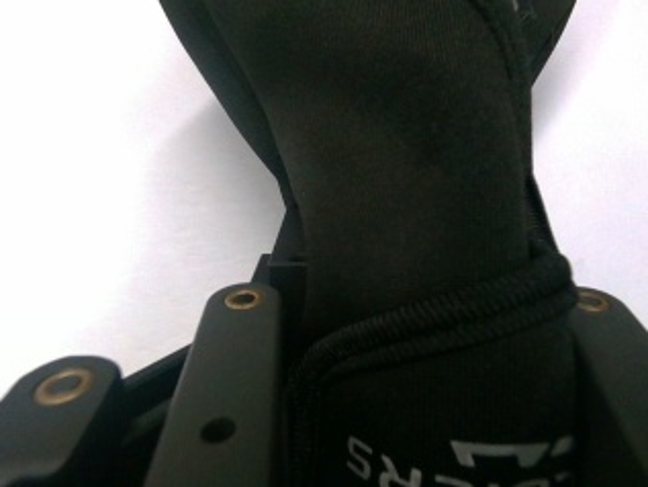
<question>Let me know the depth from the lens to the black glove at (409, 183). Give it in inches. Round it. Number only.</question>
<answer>3</answer>
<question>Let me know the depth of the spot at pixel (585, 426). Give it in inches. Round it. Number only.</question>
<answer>2</answer>
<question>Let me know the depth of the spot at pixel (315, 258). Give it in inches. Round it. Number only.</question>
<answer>3</answer>
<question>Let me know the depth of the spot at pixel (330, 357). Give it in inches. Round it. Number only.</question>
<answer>3</answer>
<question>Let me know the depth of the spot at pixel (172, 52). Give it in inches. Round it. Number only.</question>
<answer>6</answer>
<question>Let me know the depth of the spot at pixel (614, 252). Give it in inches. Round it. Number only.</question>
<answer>6</answer>
